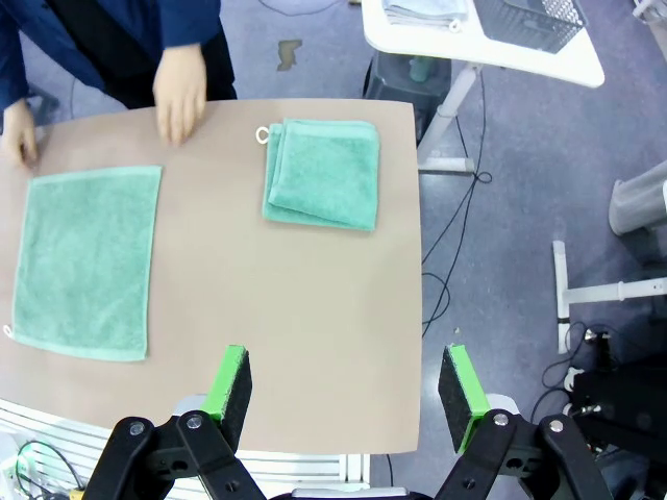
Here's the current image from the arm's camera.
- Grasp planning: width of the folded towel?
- That'd be about 184 mm.
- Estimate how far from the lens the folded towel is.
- The camera is 589 mm from the folded towel.
